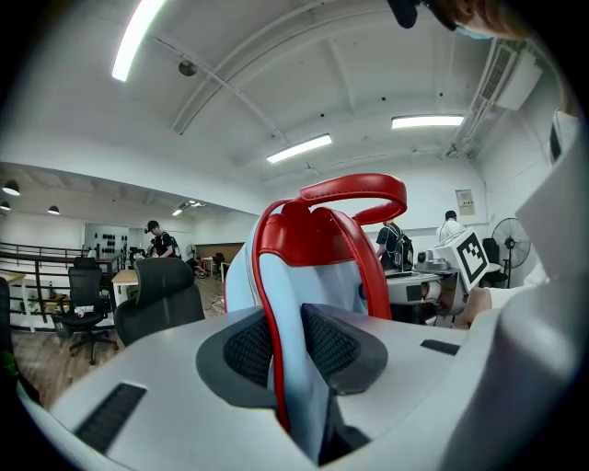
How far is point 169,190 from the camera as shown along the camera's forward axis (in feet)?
6.446

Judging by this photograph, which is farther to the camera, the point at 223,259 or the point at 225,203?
the point at 223,259

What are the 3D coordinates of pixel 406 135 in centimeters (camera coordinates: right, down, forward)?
(237.4, -209.0, 203.9)

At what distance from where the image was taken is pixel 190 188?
232.9 cm

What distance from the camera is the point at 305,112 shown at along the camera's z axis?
77.82 inches

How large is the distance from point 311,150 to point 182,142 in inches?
109.86

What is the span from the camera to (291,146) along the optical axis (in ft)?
7.112

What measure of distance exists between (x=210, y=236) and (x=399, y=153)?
740.3cm

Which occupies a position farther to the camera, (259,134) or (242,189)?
(242,189)

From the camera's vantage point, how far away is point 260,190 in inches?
161.00

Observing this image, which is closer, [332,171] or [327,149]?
[327,149]

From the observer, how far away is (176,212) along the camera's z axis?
4891mm

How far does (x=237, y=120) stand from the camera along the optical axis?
207.6cm

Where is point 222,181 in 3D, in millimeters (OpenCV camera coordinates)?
(-1668, -1273, 2963)

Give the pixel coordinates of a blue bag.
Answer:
(302, 386)

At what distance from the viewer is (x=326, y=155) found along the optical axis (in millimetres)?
3065

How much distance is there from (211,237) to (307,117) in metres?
5.964

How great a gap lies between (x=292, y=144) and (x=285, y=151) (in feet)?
2.151
